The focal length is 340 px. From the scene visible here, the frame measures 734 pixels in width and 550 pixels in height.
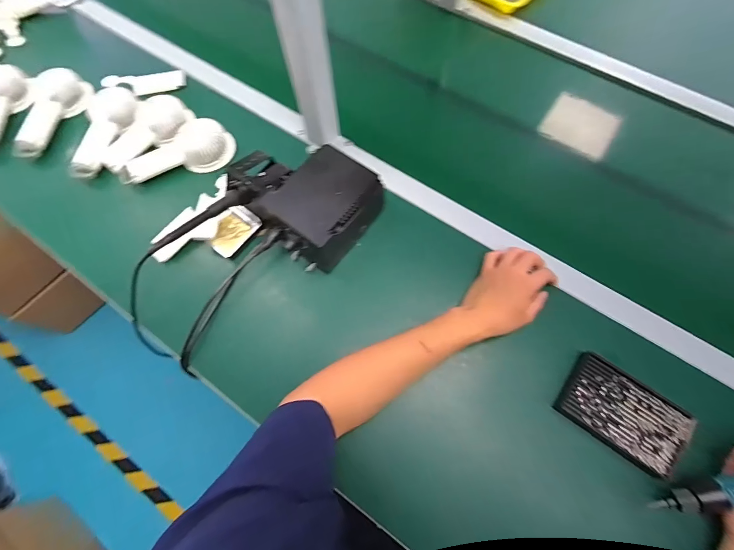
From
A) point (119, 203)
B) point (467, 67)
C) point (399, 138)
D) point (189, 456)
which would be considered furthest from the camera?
point (189, 456)

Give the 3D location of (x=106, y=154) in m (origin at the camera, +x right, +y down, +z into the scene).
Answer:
(-0.438, -0.203, 0.579)

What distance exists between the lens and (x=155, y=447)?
115.2cm

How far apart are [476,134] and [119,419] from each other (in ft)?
4.95

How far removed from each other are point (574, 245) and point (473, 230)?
1.944ft

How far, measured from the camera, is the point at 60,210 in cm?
56.4

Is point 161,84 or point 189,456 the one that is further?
point 189,456

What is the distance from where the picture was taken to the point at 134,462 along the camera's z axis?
1115mm

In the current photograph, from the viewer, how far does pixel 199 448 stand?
1.18m

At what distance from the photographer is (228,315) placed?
51.1 centimetres

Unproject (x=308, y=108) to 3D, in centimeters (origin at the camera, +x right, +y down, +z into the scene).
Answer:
(-8.8, -24.9, 51.6)

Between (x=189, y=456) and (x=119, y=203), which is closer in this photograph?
(x=119, y=203)

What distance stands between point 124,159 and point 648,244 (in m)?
1.04

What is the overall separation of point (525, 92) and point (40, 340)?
187.0 cm

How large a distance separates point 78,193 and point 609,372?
0.85 m

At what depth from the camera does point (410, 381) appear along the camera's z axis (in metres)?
0.44

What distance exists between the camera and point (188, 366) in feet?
1.58

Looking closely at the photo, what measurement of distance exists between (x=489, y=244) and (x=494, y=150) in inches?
25.27

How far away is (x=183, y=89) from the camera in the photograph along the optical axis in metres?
0.66

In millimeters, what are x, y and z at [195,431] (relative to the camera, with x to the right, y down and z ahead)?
(-592, 543, 1191)

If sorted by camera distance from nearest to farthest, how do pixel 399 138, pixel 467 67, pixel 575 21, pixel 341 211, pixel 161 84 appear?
pixel 341 211 < pixel 161 84 < pixel 467 67 < pixel 399 138 < pixel 575 21

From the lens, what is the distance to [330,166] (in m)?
0.48

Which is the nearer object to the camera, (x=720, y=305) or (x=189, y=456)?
(x=720, y=305)
